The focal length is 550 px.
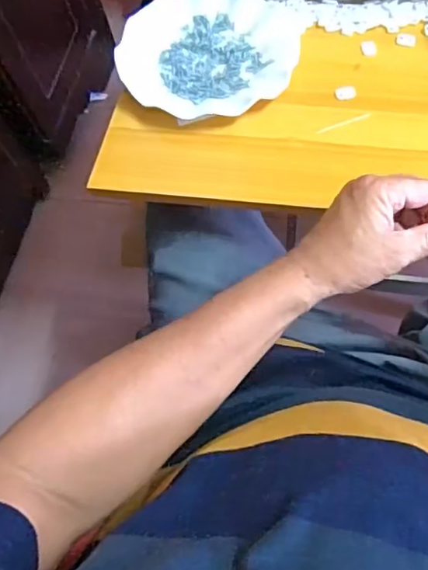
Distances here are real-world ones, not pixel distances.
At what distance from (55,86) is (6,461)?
2.855 ft

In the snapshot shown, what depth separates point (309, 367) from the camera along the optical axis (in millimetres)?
439

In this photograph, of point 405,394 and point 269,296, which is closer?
point 269,296

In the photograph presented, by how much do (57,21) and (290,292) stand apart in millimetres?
868

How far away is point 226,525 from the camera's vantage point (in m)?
0.287

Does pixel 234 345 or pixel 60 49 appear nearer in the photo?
pixel 234 345

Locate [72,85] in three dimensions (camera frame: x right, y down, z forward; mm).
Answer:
(-275, -395, 1096)

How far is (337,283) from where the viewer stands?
1.226ft

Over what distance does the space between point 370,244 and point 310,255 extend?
4.3 cm

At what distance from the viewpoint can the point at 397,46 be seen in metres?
0.547

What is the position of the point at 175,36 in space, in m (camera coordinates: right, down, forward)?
(-0.041, -0.271, 0.587)

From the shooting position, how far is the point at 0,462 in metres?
0.348

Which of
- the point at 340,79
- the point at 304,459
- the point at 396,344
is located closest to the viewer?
the point at 304,459

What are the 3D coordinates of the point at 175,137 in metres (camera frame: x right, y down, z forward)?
(-0.037, -0.145, 0.536)

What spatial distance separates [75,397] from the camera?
36.3 centimetres

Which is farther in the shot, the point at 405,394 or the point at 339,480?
the point at 405,394

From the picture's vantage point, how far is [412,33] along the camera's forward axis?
0.550 m

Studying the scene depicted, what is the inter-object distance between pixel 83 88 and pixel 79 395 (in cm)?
91.5

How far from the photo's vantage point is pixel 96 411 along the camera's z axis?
35.7 centimetres

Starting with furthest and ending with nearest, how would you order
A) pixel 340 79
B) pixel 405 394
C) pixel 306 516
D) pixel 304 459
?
pixel 340 79 > pixel 405 394 > pixel 304 459 > pixel 306 516

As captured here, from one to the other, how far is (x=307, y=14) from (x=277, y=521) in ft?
1.689

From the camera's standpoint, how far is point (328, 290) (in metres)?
0.377

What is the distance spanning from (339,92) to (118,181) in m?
0.236
